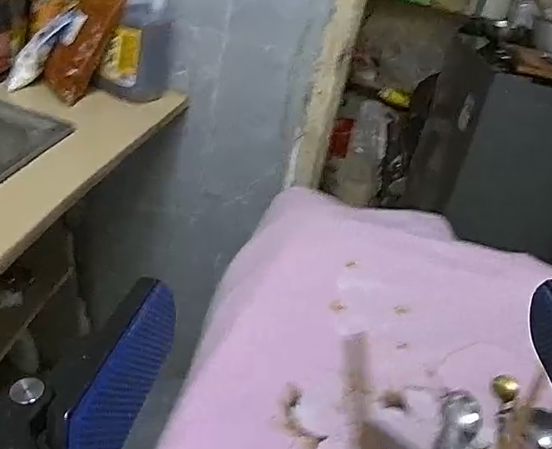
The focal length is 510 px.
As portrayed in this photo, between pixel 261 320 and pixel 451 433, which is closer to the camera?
pixel 451 433

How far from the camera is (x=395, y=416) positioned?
15.91 inches

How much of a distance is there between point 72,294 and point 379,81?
4.848 ft

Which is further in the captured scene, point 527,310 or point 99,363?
point 527,310

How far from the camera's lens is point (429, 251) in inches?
23.06

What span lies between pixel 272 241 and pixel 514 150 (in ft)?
2.795

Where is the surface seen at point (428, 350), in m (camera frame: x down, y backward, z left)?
(0.124, -0.470, -0.142)

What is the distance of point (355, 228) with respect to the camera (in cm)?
59.7

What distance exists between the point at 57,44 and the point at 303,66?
1.358 feet

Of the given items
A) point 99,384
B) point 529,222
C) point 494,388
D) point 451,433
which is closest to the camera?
point 99,384

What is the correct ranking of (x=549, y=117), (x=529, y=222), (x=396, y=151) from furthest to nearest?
(x=396, y=151), (x=529, y=222), (x=549, y=117)

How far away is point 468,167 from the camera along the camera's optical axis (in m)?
1.194

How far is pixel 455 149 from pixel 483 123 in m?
0.148

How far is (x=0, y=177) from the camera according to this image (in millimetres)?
547

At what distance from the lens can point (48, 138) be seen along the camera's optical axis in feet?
2.139

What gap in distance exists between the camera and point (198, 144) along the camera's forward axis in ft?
3.042

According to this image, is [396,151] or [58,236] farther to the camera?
[396,151]

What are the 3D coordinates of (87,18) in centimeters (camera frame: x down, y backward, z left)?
(-30.9, -72.6, 30.9)

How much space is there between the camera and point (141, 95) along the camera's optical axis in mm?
807

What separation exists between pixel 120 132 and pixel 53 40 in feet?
0.690

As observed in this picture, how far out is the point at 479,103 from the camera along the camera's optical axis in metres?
1.155

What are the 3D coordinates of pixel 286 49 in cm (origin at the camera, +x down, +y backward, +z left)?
(-28.6, -81.2, -1.4)

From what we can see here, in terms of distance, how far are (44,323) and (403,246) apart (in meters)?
0.901
